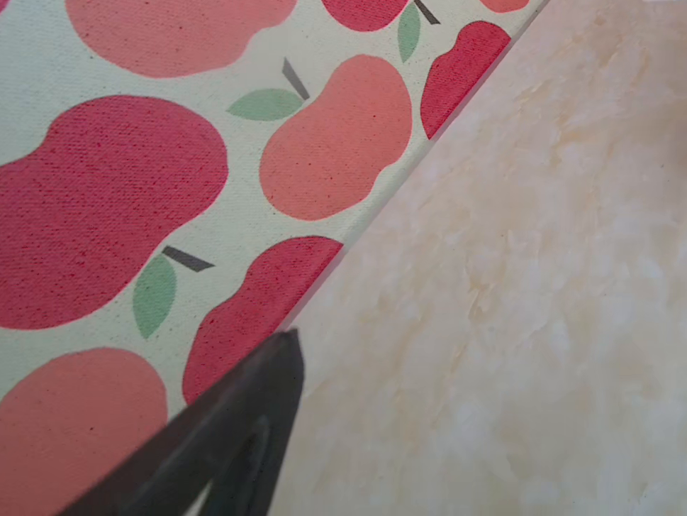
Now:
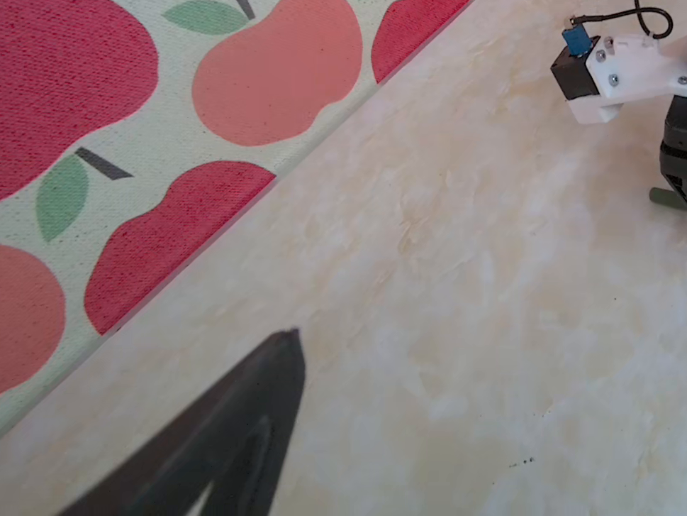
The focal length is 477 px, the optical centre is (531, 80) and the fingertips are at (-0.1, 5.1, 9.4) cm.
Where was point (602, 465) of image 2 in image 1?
out of view
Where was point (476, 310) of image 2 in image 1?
[556, 383]
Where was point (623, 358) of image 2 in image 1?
out of view
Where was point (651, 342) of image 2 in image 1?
out of view
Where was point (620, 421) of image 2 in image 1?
out of view
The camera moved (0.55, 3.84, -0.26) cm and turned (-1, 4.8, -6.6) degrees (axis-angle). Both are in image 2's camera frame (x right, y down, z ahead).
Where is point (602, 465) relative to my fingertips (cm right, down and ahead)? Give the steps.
In image 1: out of view, so can't triangulate
Estimated depth ≈ 25.8 cm
Right of the camera ≈ 3.9 cm
Down from the camera ≈ 19.5 cm
From the fingertips = (right, down, depth) − fingertips = (3.9, 19.5, 25.8) − (-0.1, 5.1, 9.4) = (4.0, 14.4, 16.4) cm
Between the fingers? no
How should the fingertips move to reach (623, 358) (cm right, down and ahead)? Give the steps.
In image 1: out of view, so can't triangulate
Estimated depth ≈ 29.2 cm
Right of the camera ≈ 5.7 cm
Down from the camera ≈ 15.9 cm
From the fingertips = (right, down, depth) − fingertips = (5.7, 15.9, 29.2) − (-0.1, 5.1, 9.4) = (5.8, 10.8, 19.8) cm
Between the fingers? no
